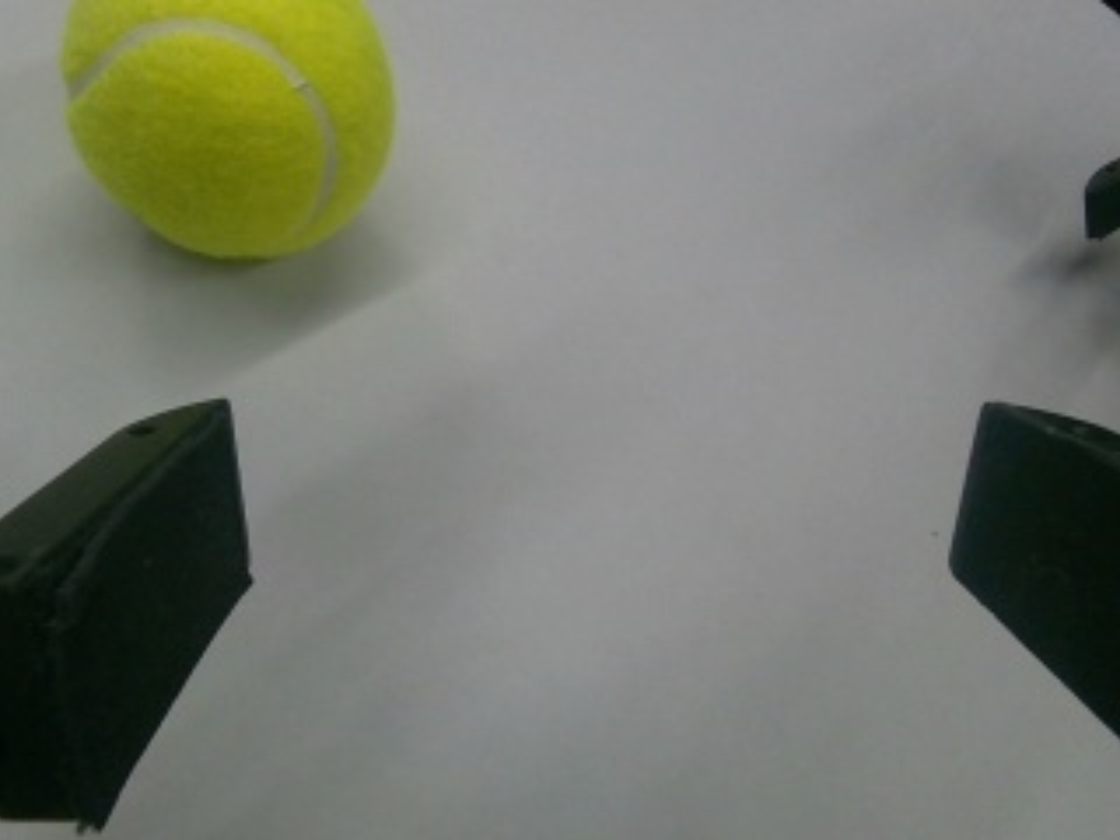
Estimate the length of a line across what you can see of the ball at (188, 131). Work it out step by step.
Real size ≈ 6.1 cm
Endpoints: (71, 131), (393, 131)
Size in the image = 393 - 71 = 322 px
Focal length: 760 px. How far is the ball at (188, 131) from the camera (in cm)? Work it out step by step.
Depth = focal length · real size / size in the image = 760 · 6.1 / 322 = 14.4 cm
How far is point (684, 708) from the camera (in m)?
0.165
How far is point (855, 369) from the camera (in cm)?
22.5
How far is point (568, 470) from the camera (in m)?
0.183
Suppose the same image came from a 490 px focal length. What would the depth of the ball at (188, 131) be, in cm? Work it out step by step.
Depth = focal length · real size / size in the image = 490 · 6.1 / 322 = 9.3 cm
